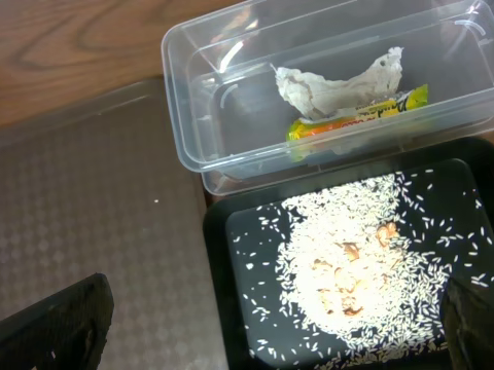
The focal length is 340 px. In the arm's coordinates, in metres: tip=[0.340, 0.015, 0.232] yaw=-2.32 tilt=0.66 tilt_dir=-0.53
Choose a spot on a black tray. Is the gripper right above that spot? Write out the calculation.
Black tray: at (472, 154)
Going straight down, the gripper lands at: (314, 269)
Offset right in the image: about 0.150 m
Offset up in the image: about 0.105 m
Image right, in the arm's axes = (cos(yaw), sin(yaw)) = (cos(-2.32), sin(-2.32)) = (-0.681, -0.732)
Image up, in the arm's axes = (-sin(yaw), cos(yaw)) = (0.732, -0.681)
Move = offset right * image right + offset up * image up = 0.150 * (-0.681, -0.732) + 0.105 * (0.732, -0.681) = (-0.025, -0.181) m
Goal = tip + move = (0.340, 0.015) + (-0.025, -0.181) = (0.315, -0.166) m
Distance to move = sqrt((-0.025)^2 + (-0.181)^2) = 0.183 m
Lined up (within 0.02 m)? 0.183 >= 0.02, so no
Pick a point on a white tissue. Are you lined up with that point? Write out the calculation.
White tissue: at (317, 96)
Going straight down, the gripper lands at: (314, 269)
Offset right in the image: about 0.008 m
Offset up in the image: about 0.167 m
Image right, in the arm's axes = (cos(yaw), sin(yaw)) = (cos(-2.32), sin(-2.32)) = (-0.681, -0.732)
Image up, in the arm's axes = (-sin(yaw), cos(yaw)) = (0.732, -0.681)
Move = offset right * image right + offset up * image up = 0.008 * (-0.681, -0.732) + 0.167 * (0.732, -0.681) = (0.117, -0.120) m
Goal = tip + move = (0.340, 0.015) + (0.117, -0.120) = (0.457, -0.105) m
Distance to move = sqrt(0.117^2 + (-0.120)^2) = 0.168 m
Lined up (within 0.02 m)? 0.168 >= 0.02, so no
